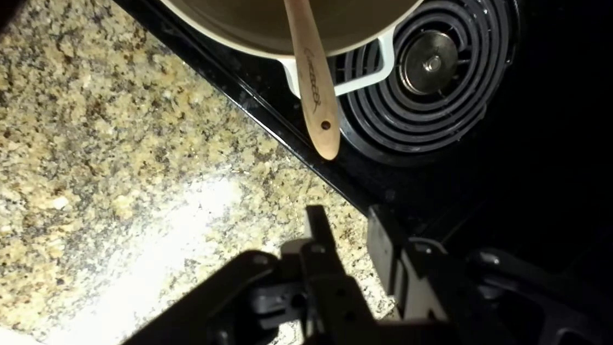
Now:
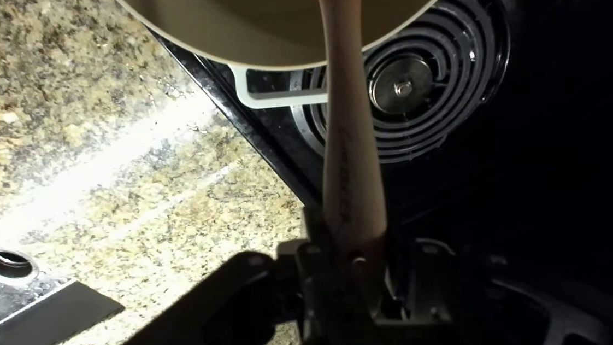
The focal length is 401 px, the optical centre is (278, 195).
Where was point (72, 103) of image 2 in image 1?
[118, 172]
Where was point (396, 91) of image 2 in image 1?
[427, 68]
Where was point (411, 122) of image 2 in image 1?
[449, 98]
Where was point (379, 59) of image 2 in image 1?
[403, 41]
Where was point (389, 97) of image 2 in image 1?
[421, 77]
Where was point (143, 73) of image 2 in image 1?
[182, 124]
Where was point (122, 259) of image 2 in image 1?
hidden
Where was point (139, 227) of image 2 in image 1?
hidden
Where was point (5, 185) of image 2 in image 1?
[59, 281]
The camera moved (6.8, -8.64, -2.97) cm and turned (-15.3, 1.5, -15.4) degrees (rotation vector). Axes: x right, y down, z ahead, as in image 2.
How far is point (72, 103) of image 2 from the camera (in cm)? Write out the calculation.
Match in image 1: (118, 172)
Lens distortion: small
With the camera's turn undone = (118, 172) rotated by (15.3, -1.5, 15.4) degrees = (122, 13)
Parallax in y = 13 - 103 = -90 px
Pixels from centre = 13 - 195 = -182 px
Depth = (focal length * move down - pixels from centre * move ahead) / parallax = (401 * (-8.64) - (-182) * (-2.97)) / (-90) = (-3464.64 - 540.54) / (-90) = -4005.18 / (-90) = 44.5 cm
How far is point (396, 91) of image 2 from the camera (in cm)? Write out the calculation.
Match in image 1: (427, 68)
Lens distortion: small
With the camera's turn undone = (427, 68) rotated by (15.3, -1.5, 15.4) degrees = (478, -10)
Parallax in y = -10 - 91 = -101 px
Pixels from centre = -10 - 195 = -205 px
Depth = (focal length * move down - pixels from centre * move ahead) / parallax = (401 * (-8.64) - (-205) * (-2.97)) / (-101) = (-3464.64 - 608.85) / (-101) = -4073.49 / (-101) = 40.3 cm
